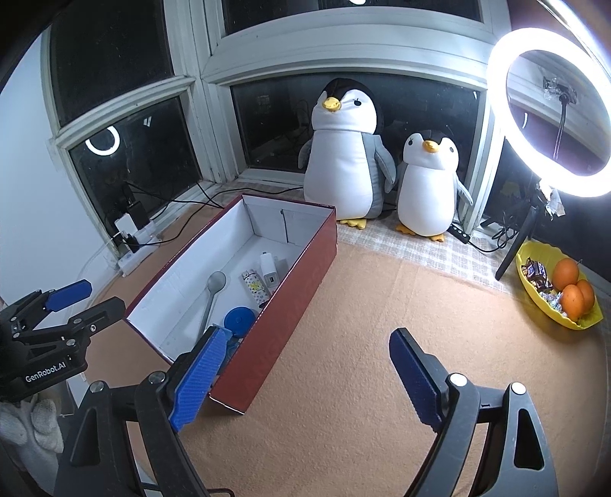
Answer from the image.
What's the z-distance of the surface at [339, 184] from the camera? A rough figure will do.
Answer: 43 cm
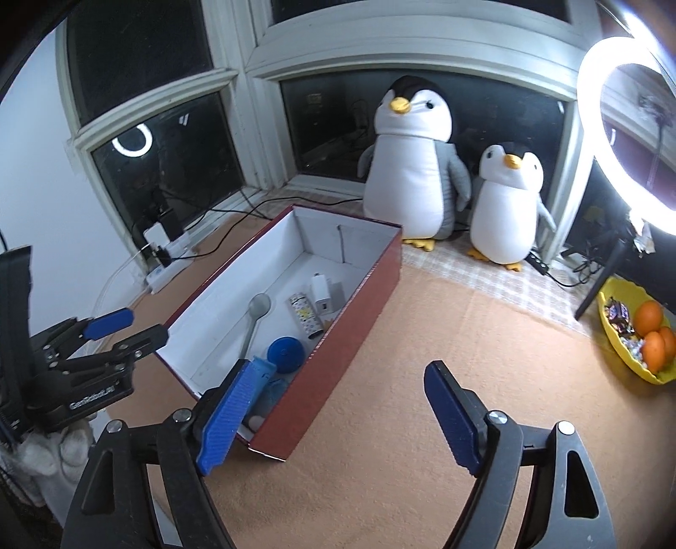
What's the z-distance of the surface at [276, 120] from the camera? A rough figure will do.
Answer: 56 cm
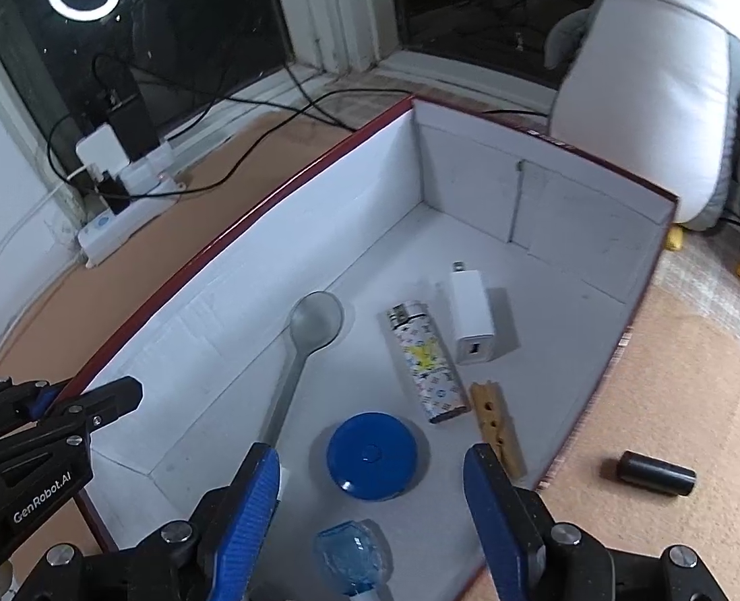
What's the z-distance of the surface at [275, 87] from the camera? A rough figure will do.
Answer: 52 cm
